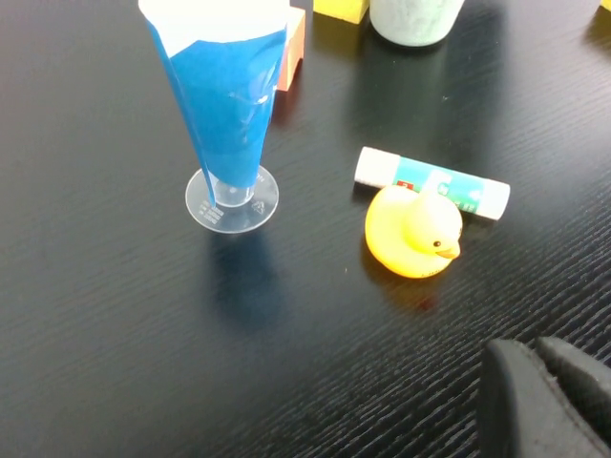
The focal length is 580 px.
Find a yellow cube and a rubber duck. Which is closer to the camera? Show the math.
Yellow cube: at (353, 14), depth ≈ 43.1 cm
Rubber duck: at (412, 228), depth ≈ 28.9 cm
Comparison: 28.9 < 43.1
Answer: rubber duck
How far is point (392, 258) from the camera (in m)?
0.301
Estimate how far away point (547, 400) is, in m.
0.090
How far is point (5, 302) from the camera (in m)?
0.287
